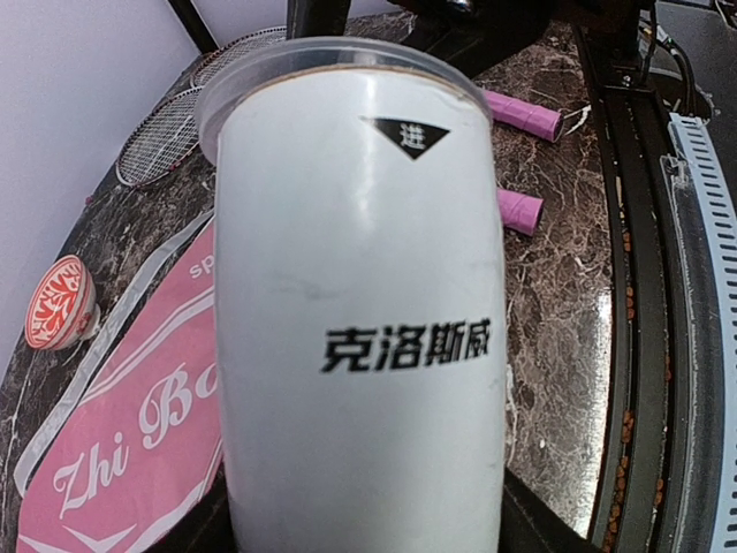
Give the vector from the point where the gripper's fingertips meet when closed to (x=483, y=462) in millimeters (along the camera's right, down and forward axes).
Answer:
(17, -26, -39)

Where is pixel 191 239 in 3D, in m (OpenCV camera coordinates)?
(-0.177, -0.041, 0.393)

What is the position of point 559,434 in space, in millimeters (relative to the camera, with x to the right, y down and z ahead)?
(123, 96, 209)

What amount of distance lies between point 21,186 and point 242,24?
557 millimetres

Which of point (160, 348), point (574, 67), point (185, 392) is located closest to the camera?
point (185, 392)

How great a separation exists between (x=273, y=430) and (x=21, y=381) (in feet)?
1.880

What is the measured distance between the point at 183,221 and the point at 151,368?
0.178m

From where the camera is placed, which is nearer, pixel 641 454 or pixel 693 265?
pixel 641 454

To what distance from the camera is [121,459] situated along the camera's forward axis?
0.283 meters

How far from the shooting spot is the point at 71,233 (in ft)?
1.677

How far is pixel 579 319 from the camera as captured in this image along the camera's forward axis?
23.9cm

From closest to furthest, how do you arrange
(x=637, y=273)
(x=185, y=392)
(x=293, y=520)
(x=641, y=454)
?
(x=293, y=520), (x=641, y=454), (x=637, y=273), (x=185, y=392)

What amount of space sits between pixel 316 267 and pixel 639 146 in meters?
0.378

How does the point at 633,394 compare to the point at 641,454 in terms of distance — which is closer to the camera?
the point at 641,454

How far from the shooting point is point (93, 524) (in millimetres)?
257

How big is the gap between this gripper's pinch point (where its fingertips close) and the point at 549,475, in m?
0.168

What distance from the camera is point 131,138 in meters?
0.585

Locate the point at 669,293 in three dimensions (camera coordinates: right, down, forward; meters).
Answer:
(0.227, 0.011, 0.226)

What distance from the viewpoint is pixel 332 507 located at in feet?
0.155

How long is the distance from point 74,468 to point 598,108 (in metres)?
0.629

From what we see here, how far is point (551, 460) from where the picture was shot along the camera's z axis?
7.99 inches

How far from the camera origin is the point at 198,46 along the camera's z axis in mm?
747

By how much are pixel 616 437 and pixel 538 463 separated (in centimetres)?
5.4

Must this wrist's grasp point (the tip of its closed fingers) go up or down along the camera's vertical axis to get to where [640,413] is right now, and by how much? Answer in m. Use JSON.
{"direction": "down", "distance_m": 0.031}

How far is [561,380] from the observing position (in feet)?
0.737

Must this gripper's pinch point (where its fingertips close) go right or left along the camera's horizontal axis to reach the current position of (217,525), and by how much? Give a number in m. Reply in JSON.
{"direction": "left", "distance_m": 0.033}
